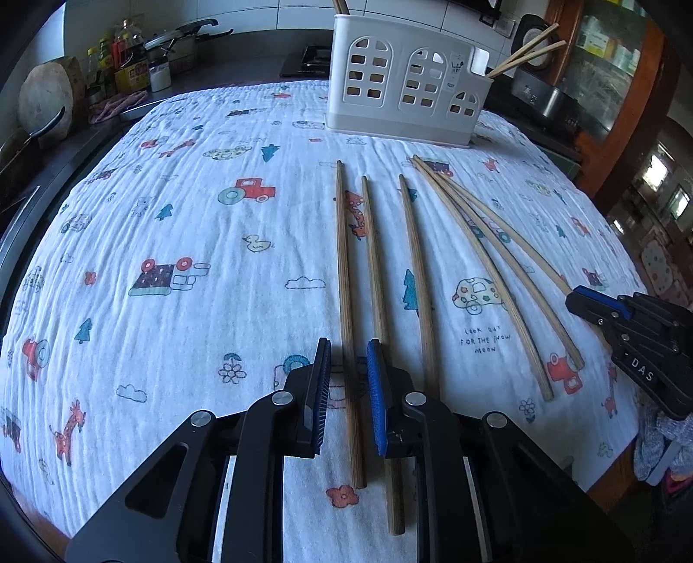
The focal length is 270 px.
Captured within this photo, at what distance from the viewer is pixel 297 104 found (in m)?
0.327

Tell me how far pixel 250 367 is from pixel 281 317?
0.031m

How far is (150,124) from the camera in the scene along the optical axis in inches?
11.19

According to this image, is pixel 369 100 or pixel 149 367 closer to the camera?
pixel 149 367

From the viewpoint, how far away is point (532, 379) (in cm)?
12.7

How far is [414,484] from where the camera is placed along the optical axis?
93 millimetres

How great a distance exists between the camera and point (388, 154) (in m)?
0.247

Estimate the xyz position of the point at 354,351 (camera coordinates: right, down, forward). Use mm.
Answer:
(2, 35, 129)

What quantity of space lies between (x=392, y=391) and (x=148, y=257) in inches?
6.73

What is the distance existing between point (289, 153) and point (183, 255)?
0.467 ft

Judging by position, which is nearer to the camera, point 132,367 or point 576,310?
point 132,367

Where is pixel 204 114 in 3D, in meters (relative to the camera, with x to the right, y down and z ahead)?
(-0.218, -0.249, 0.299)

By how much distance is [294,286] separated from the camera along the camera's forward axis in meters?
0.147

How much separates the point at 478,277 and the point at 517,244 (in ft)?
0.235

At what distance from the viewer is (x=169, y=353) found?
0.112 meters

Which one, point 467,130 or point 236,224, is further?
point 467,130

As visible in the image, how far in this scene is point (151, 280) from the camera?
0.440 ft
